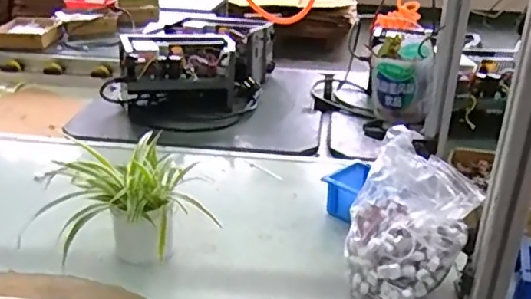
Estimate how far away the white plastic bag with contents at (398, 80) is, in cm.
57.2
